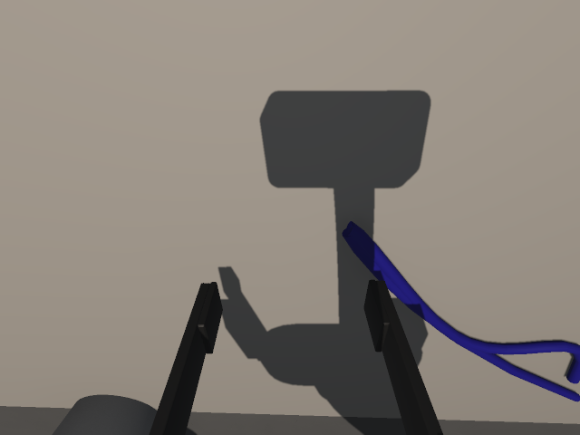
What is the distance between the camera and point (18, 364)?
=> 18.2 cm
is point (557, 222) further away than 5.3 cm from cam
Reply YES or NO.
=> YES
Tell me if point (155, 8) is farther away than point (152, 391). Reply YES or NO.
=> NO
